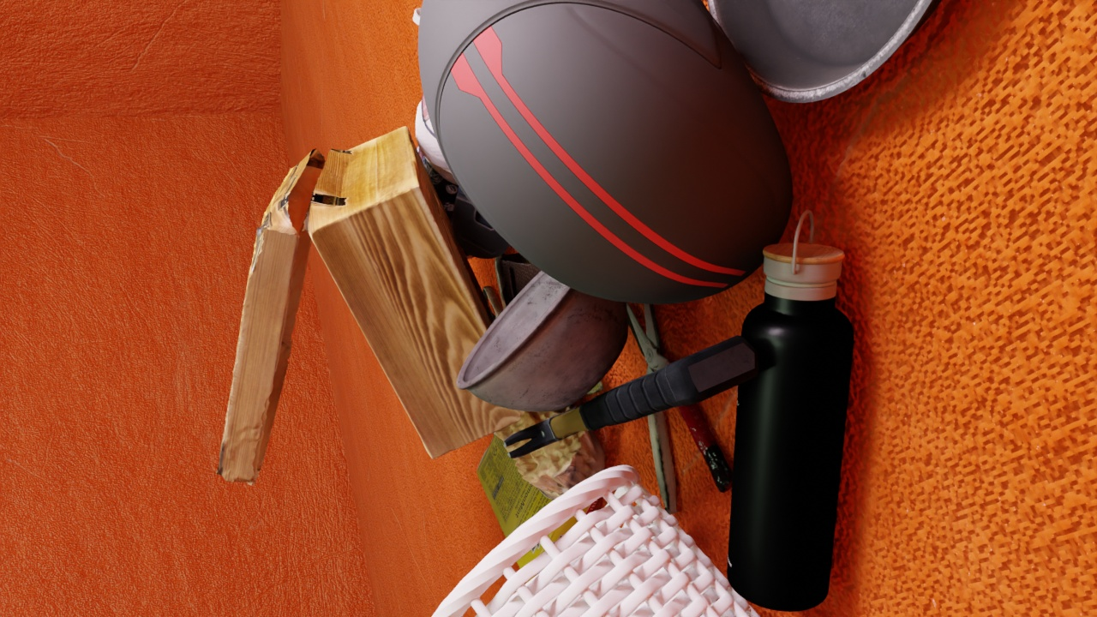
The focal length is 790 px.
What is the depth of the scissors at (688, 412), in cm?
63.1
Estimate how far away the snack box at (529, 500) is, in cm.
86.1
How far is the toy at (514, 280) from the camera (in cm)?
76.2
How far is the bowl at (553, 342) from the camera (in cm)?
56.7
